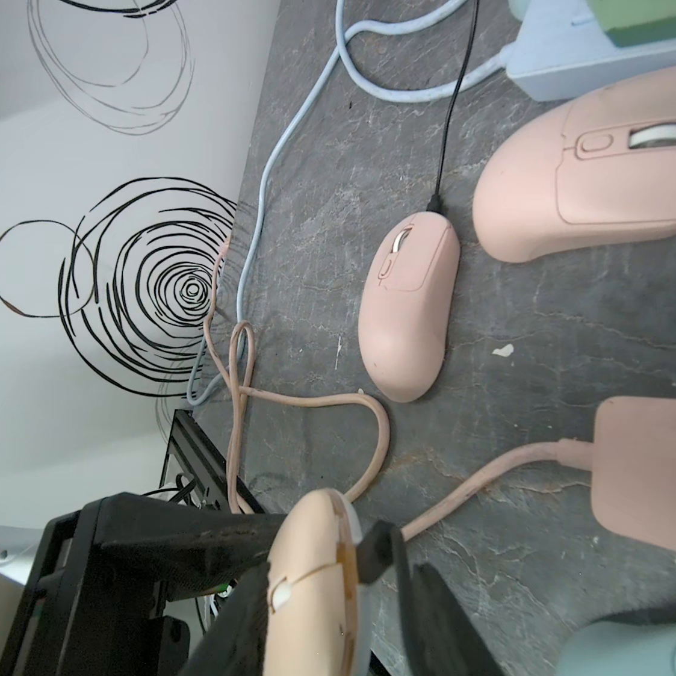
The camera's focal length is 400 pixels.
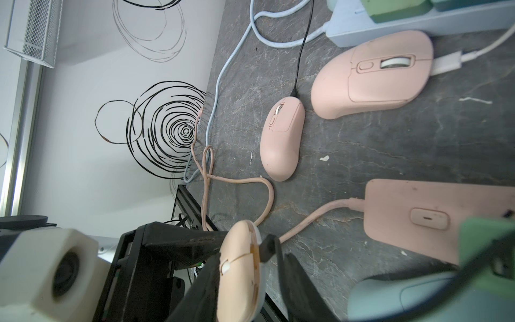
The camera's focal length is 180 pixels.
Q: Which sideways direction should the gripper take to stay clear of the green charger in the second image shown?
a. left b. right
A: a.
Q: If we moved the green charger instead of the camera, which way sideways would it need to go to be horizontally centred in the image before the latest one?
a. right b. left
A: b.
